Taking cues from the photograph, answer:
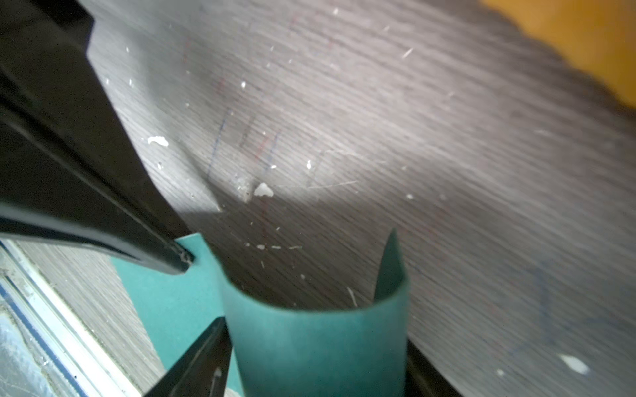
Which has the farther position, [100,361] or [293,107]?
[100,361]

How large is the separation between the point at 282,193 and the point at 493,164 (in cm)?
8.5

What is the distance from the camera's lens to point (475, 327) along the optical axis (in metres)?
0.088

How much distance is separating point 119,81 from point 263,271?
144 mm

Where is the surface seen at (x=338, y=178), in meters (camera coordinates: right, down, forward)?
(0.013, -0.009, 0.100)

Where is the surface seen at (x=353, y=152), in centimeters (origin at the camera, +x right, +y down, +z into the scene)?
(1.9, -1.9, 9.6)

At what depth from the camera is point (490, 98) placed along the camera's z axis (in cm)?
7.7

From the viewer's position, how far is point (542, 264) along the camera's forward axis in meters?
0.078

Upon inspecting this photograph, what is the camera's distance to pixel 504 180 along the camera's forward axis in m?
0.079

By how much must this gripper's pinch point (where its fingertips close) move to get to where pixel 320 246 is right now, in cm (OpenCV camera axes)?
(0.5, -2.9, 1.2)

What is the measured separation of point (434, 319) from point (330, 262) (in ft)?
0.159

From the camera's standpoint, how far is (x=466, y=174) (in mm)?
82

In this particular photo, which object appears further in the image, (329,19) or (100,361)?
(100,361)

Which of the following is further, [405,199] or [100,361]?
[100,361]

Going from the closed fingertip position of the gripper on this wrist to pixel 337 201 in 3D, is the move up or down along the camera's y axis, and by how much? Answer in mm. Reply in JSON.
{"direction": "up", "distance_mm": 50}

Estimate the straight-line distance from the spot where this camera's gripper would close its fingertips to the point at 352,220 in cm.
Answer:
4.6

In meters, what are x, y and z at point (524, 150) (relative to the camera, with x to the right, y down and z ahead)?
(0.073, -0.016, 0.075)

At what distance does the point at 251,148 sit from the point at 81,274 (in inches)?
7.94

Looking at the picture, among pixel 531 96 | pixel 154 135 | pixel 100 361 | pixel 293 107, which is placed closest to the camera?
pixel 531 96

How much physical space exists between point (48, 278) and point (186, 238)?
228 mm

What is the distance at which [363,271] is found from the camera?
0.333 feet

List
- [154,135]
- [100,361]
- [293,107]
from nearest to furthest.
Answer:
[293,107], [154,135], [100,361]

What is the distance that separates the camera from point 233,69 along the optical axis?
111 millimetres

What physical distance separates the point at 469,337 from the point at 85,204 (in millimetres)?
146

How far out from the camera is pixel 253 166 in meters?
0.115

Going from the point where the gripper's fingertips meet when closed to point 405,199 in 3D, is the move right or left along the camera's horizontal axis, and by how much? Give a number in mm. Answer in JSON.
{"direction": "right", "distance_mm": 39}

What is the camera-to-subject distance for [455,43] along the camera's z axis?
78 millimetres
